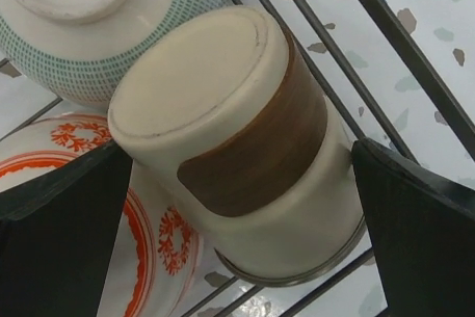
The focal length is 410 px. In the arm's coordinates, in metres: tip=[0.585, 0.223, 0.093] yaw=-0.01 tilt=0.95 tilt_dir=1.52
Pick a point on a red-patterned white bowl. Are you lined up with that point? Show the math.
Red-patterned white bowl: at (157, 248)
Going straight down, the gripper lands at: (239, 147)
Gap right in the image ≈ -0.031 m
Gap up in the image ≈ -0.039 m
Image right, in the arm's axes = (cos(yaw), sin(yaw)) = (cos(-0.01), sin(-0.01)) = (1.000, -0.010)
Image up, in the arm's axes = (-sin(yaw), cos(yaw)) = (0.010, 1.000)
Move = gap right × image right + gap up × image up = -0.031 × (1.000, -0.010) + (-0.039) × (0.010, 1.000) = (-0.031, -0.039) m
New position = tip + move = (0.585, 0.223) + (-0.031, -0.039) = (0.554, 0.184) m
Length of the move = √((-0.031)² + (-0.039)²) = 0.050 m
Lined up (within 0.02 m)? 0.050 ≥ 0.02, so no
